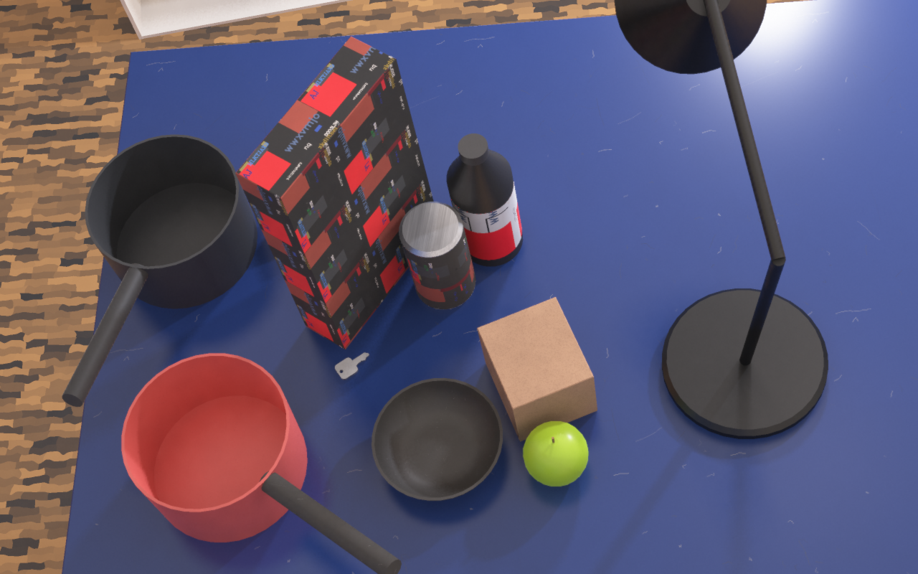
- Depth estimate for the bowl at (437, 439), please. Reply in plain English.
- The bowl at (437, 439) sits 1.58 metres from the camera.
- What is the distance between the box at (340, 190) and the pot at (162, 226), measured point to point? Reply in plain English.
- The distance of the box at (340, 190) from the pot at (162, 226) is about 0.36 metres.
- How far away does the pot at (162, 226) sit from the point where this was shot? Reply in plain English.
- The camera sees the pot at (162, 226) at a depth of 1.75 metres.
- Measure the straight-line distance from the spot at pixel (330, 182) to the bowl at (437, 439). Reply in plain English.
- The vector from the spot at pixel (330, 182) to the bowl at (437, 439) has a length of 0.30 metres.
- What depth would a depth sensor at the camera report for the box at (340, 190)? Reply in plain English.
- The depth of the box at (340, 190) is 1.47 metres.
